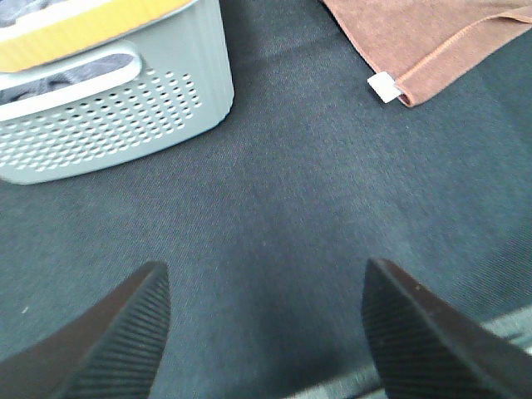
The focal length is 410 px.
distance left right from fingers to the grey basket near <115, 118>? (Unit: cm)
Left 10 cm.
sideways + vertical offset from gripper axis to the towel near <426, 41>
(Unit: cm)
Right 16 cm, then up 6 cm.
By how much should the gripper move forward to bring its tips level with the grey basket near <115, 118>? (Unit: cm)
18 cm.
